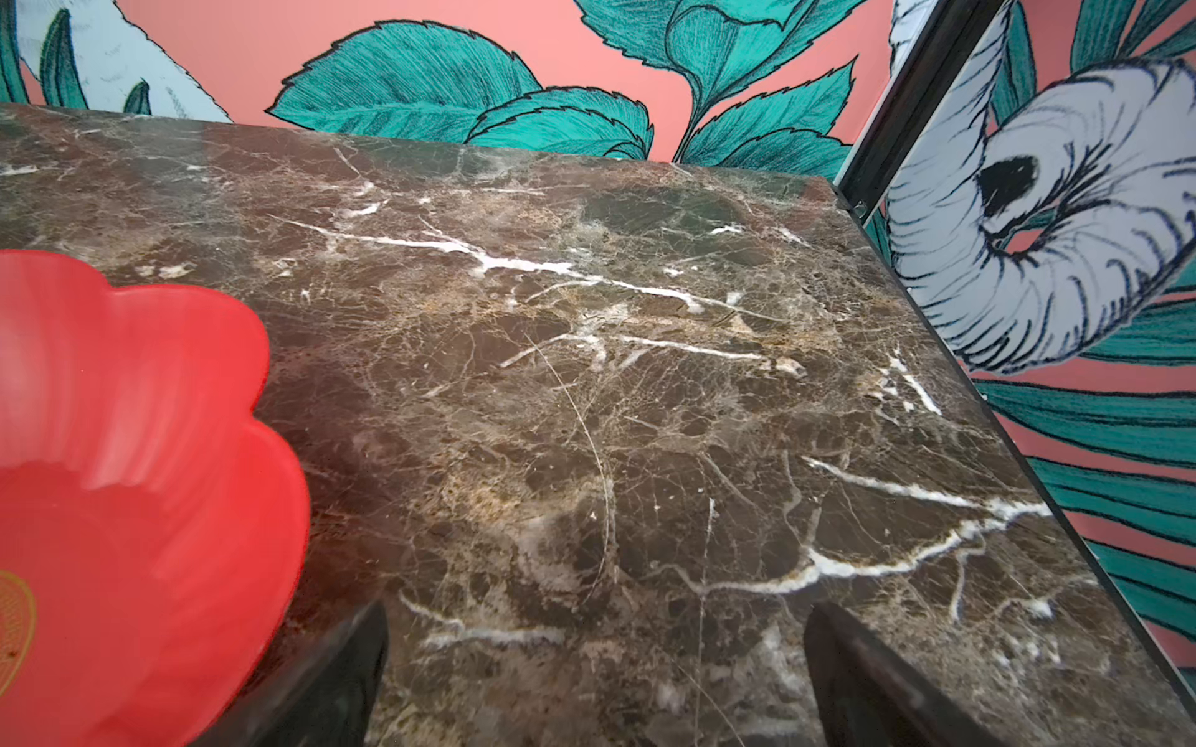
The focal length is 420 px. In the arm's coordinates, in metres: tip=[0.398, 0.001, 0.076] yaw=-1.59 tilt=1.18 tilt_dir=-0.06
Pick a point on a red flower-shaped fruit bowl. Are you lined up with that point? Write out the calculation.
Red flower-shaped fruit bowl: pixel (156, 507)
Going straight down, the gripper lands at: (572, 672)
Offset right in the picture ≈ -0.155 m
Offset up in the picture ≈ 0.047 m
Picture right, in the arm's axes = (cos(yaw), sin(yaw)) = (cos(-1.59), sin(-1.59)) = (-0.019, -1.000)
Picture up, in the arm's axes = (-sin(yaw), cos(yaw)) = (1.000, -0.019)
Move = offset right · picture right + offset up · picture up = -0.155 · (-0.019, -1.000) + 0.047 · (1.000, -0.019) = (0.050, 0.154) m
Target = tip + move = (0.398, 0.001) + (0.050, 0.154) = (0.448, 0.155) m
Length of the move = √(0.050² + 0.154²) = 0.162 m
Lined up (within 0.02 m)? 0.162 ≥ 0.02, so no
